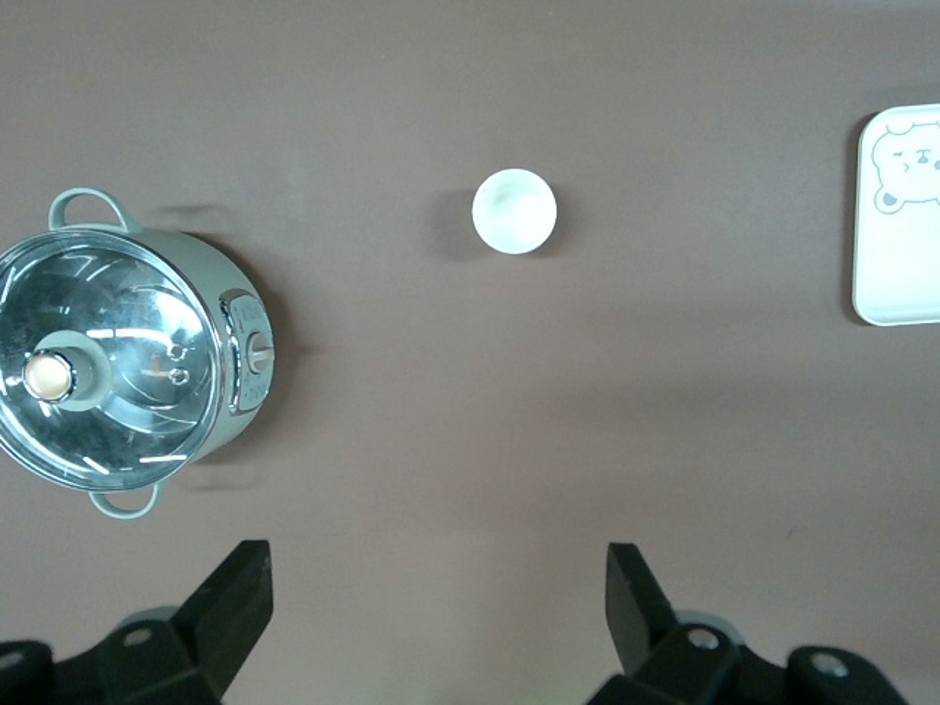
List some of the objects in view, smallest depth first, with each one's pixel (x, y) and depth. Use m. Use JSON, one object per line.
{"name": "white ball", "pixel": [514, 210], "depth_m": 0.548}
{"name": "white electric cooking pot", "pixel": [129, 353], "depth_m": 0.558}
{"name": "white rectangular tray", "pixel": [898, 204], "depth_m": 0.592}

